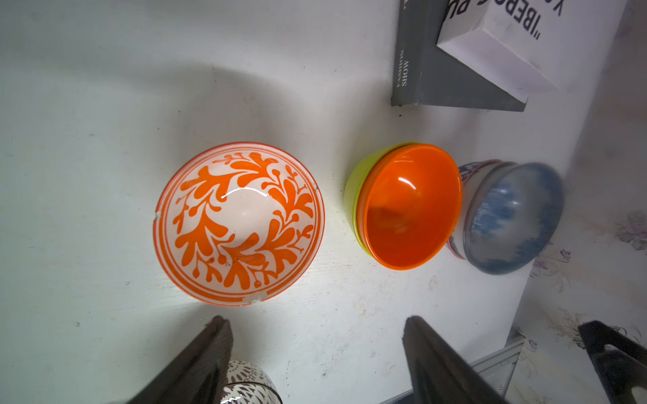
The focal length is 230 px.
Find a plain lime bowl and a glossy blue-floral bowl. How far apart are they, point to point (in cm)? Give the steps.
Plain lime bowl: at (360, 173), depth ≈ 20.7 cm
Glossy blue-floral bowl: at (515, 208), depth ≈ 27.3 cm
Difference in the image plane ≈ 20.2 cm
Depth difference = 27.3 - 20.7 = 6.6 cm
Distance = √(difference in the image plane² + depth difference²) = √(20.2² + 6.6²) = 21.3 cm
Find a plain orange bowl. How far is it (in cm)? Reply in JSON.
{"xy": [409, 201], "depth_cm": 25.8}
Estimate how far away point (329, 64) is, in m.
0.209
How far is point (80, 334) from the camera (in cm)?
18.4
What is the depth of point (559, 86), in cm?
21.8
